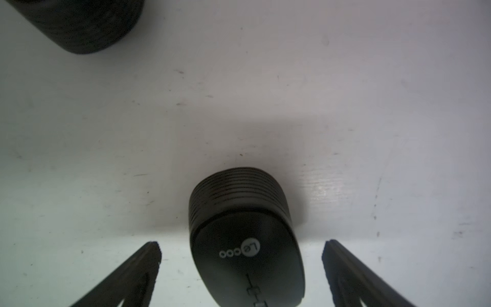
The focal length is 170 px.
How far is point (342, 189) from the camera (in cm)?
10.7
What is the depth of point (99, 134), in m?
0.10
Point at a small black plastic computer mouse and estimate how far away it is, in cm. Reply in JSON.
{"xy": [244, 246], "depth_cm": 8.4}
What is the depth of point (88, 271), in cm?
12.7
